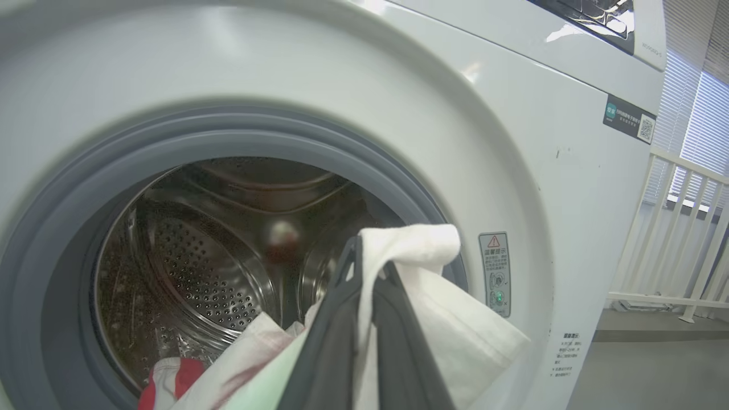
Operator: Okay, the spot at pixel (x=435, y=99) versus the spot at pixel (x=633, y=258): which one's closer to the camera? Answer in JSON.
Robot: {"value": "spot at pixel (x=435, y=99)"}
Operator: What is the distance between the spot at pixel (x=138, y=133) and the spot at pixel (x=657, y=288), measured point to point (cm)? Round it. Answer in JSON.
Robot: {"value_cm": 237}
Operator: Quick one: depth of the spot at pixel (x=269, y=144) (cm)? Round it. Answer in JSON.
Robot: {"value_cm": 17}
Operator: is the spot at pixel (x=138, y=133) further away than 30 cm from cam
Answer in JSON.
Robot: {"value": false}
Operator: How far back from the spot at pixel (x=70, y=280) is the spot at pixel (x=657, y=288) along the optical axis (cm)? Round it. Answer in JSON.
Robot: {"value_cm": 135}
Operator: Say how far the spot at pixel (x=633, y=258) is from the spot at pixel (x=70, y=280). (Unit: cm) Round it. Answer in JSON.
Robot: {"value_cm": 212}
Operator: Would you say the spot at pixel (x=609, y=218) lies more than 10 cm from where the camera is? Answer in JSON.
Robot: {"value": true}
